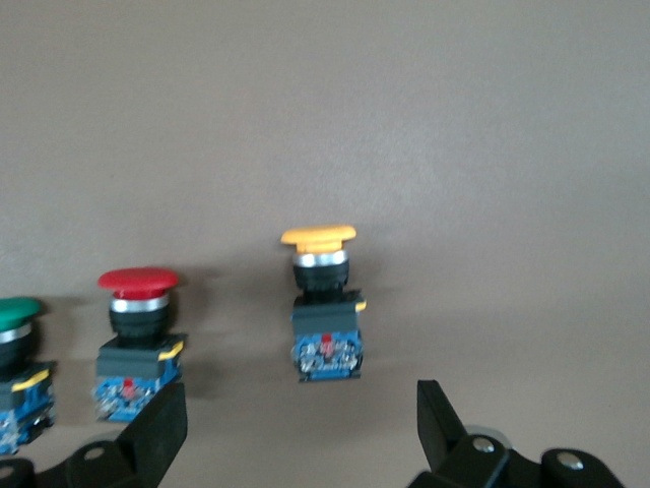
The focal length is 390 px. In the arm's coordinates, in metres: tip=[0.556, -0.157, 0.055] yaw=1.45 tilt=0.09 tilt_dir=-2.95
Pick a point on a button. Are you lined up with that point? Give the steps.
Button: pixel (323, 305)
Spot straight below the gripper: (307, 358)
Error right in the image ≈ 0.009 m
Error up in the image ≈ 0.028 m
Image right, in the arm's axes = (cos(yaw), sin(yaw)) = (cos(1.45), sin(1.45)) = (0.121, 0.993)
Image up, in the arm's axes = (-sin(yaw), cos(yaw)) = (-0.993, 0.121)
Move = error right × image right + error up × image up = 0.009 × (0.121, 0.993) + 0.028 × (-0.993, 0.121) = (-0.027, 0.012) m
New position = tip + move = (0.556, -0.157) + (-0.027, 0.012) = (0.529, -0.145) m
Length of the move = √((-0.027)² + 0.012²) = 0.030 m
Lined up (within 0.02 m)? 0.030 ≥ 0.02, so no
